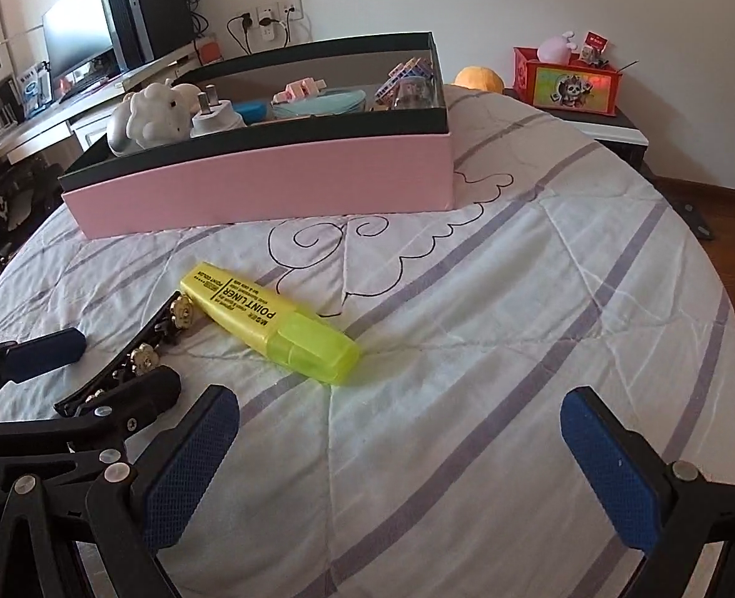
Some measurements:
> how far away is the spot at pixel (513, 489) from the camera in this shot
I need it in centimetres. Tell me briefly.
Close to 10.3 centimetres.
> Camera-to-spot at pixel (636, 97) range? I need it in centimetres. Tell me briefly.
It's roughly 105.0 centimetres from the lens.
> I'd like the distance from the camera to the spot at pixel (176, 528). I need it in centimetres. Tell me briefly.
That's 6.9 centimetres.
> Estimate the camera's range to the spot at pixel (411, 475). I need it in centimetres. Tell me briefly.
Roughly 11.3 centimetres.
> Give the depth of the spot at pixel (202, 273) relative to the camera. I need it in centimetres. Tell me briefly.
That's 18.0 centimetres.
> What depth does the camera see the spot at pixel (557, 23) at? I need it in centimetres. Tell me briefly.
It's roughly 93.9 centimetres from the lens.
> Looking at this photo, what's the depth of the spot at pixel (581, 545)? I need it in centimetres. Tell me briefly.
The depth is 8.5 centimetres.
